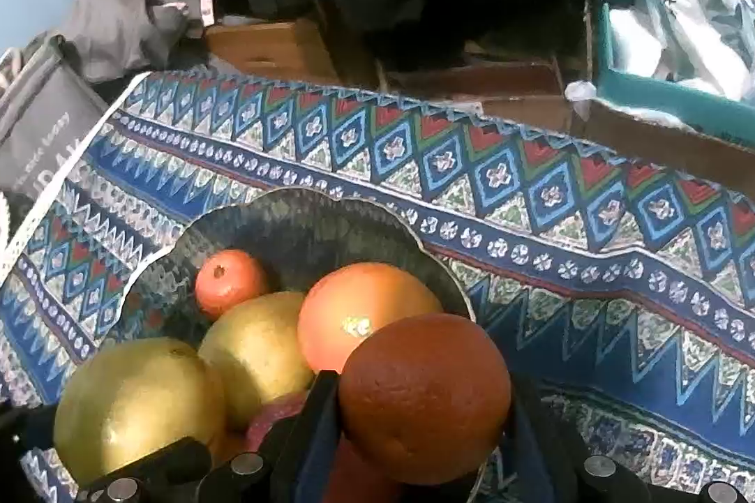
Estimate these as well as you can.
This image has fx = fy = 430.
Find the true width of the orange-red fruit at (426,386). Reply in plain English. The orange-red fruit at (426,386) is approximately 0.043 m in width.
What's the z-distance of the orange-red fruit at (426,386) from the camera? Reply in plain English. The camera is separated from the orange-red fruit at (426,386) by 0.096 m.
